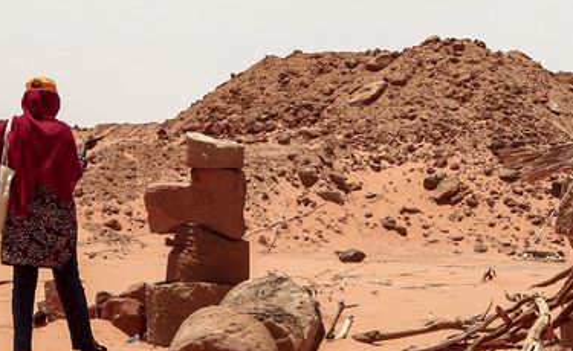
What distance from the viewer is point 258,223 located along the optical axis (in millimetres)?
19184

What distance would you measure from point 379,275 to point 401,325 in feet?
14.9

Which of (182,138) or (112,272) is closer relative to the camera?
(112,272)

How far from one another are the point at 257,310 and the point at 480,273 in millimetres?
8524

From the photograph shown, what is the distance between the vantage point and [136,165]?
22.2 metres

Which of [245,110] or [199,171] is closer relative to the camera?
[199,171]

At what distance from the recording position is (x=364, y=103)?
24.2 meters

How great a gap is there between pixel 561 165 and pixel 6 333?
5.04 m

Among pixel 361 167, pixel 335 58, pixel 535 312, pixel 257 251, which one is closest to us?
pixel 535 312

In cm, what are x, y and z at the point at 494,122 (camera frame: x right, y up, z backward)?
(407, 103, -2271)

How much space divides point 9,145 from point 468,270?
8820mm

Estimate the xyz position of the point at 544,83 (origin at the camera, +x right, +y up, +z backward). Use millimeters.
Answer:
(5655, 2026, -25377)

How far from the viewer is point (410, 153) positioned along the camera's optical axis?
2214 centimetres

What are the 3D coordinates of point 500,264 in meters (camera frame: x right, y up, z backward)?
(3.15, -1.31, -16.99)

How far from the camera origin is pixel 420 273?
1546 cm

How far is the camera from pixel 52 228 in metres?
8.53

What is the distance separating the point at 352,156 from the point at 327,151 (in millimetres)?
484

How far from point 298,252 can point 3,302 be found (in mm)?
6729

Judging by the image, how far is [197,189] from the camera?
368 inches

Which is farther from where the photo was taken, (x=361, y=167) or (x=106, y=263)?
(x=361, y=167)

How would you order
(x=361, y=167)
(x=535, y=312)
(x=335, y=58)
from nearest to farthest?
(x=535, y=312) < (x=361, y=167) < (x=335, y=58)

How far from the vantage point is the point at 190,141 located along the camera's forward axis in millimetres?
9381

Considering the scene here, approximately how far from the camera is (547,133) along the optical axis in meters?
22.5
